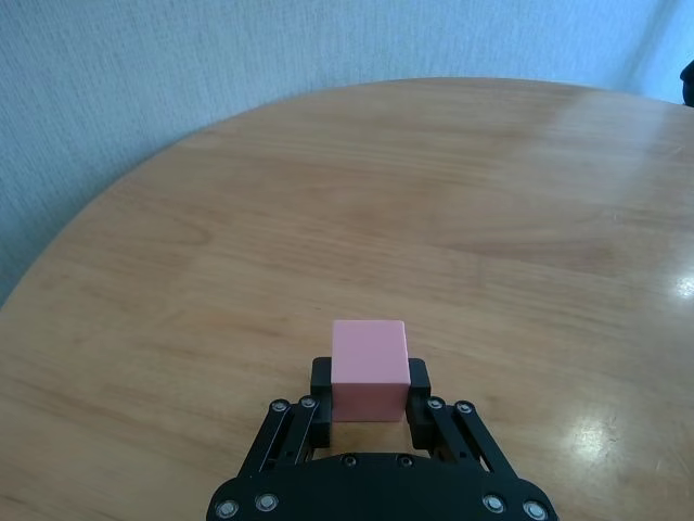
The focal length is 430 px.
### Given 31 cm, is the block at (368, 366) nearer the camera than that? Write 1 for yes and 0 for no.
1

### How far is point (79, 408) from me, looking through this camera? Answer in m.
0.188 m

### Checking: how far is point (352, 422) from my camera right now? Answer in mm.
178 mm

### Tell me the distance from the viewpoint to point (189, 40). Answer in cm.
35.7 cm

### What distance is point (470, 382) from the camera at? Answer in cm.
19.2 cm

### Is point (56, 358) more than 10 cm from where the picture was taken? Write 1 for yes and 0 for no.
1

